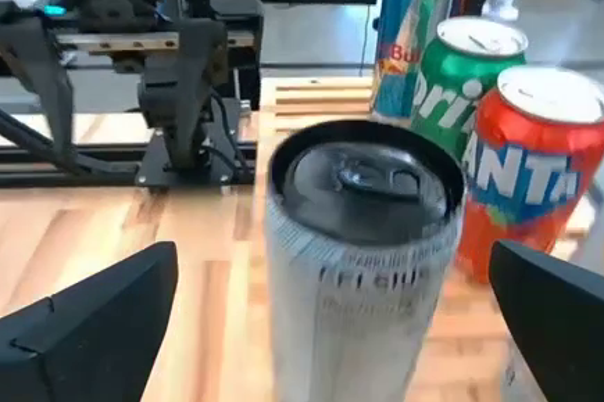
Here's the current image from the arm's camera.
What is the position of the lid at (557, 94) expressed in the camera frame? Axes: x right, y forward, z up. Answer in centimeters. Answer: (13.0, 22.1, 4.2)
